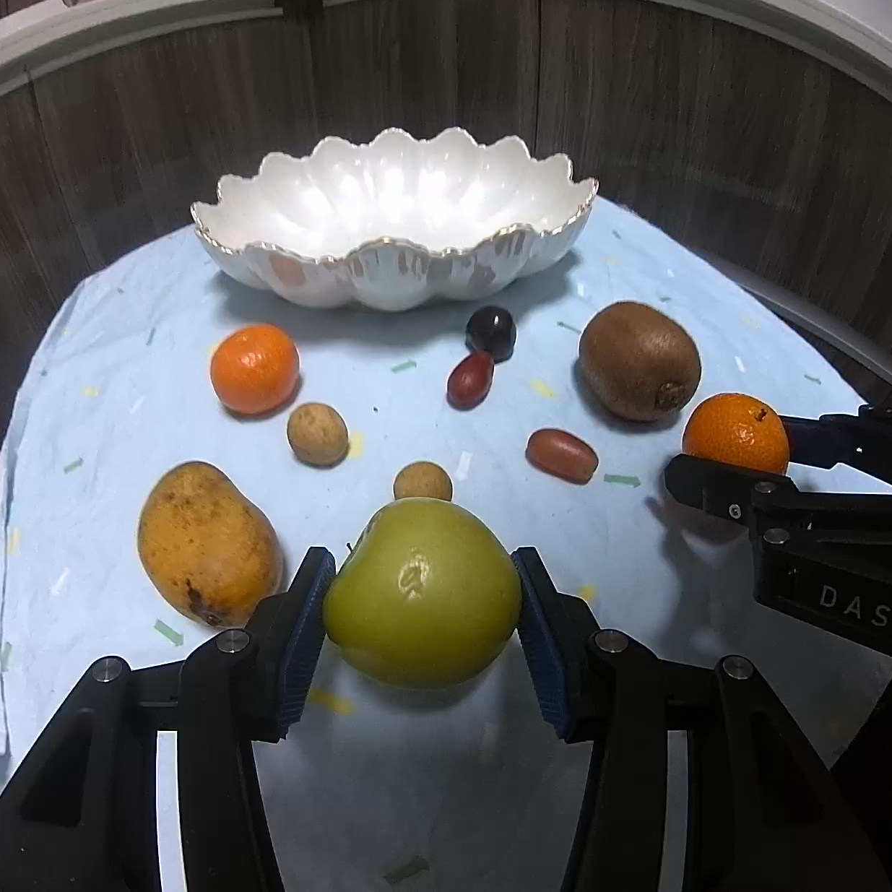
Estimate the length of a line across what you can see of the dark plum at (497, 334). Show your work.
Physical size ≈ 2.7 cm
Edges: (469, 320), (515, 343)
Apparent size = √((515 - 469)² + (343 - 320)²) = 51 px
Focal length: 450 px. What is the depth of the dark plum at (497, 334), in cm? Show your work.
Depth = focal length × physical size / apparent size = 450 × 2.7 / 51 = 23.8 cm
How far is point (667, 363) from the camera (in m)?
0.169
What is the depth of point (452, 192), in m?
0.364
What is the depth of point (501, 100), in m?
0.439
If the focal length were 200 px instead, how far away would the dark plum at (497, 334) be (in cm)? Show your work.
Depth = focal length × physical size / apparent size = 200 × 2.7 / 51 = 10.6 cm
